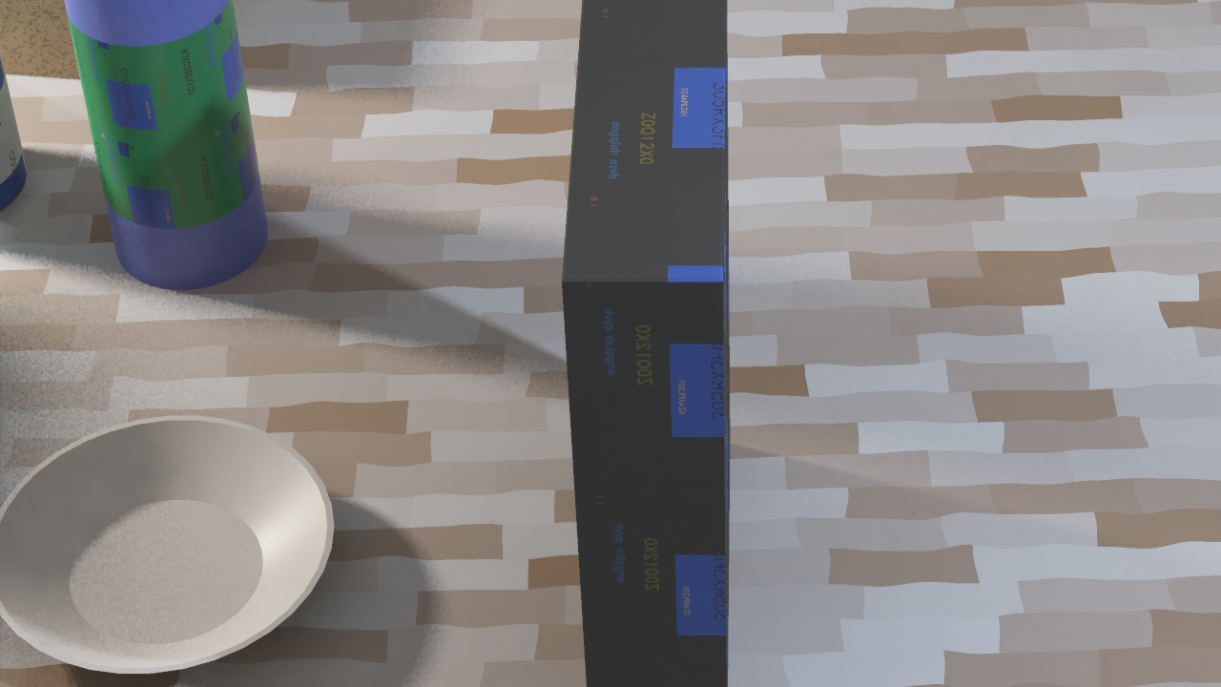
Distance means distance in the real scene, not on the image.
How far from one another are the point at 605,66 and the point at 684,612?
0.212m

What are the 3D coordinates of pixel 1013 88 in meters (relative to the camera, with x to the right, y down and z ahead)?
(0.210, -0.133, 1.490)

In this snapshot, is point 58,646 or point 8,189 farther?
point 8,189

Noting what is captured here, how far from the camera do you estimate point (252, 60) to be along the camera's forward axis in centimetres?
152.8

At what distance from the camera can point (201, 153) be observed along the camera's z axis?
1345 millimetres

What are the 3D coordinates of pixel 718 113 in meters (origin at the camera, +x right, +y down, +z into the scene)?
(0.040, -0.084, 1.048)

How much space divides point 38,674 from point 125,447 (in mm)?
120

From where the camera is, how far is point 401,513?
4.216 feet

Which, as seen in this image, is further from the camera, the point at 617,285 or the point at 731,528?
the point at 731,528

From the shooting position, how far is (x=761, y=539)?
1266 millimetres

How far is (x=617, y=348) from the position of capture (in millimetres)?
1007

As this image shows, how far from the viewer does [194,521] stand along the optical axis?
1.280m

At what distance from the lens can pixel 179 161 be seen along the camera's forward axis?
1.343 metres

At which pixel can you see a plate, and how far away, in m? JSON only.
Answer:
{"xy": [161, 544], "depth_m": 1.271}

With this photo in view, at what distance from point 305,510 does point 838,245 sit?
310 millimetres

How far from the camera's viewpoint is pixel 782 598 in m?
1.241

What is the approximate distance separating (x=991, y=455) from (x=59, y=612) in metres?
0.421

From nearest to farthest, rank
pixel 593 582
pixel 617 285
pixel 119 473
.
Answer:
pixel 617 285, pixel 593 582, pixel 119 473
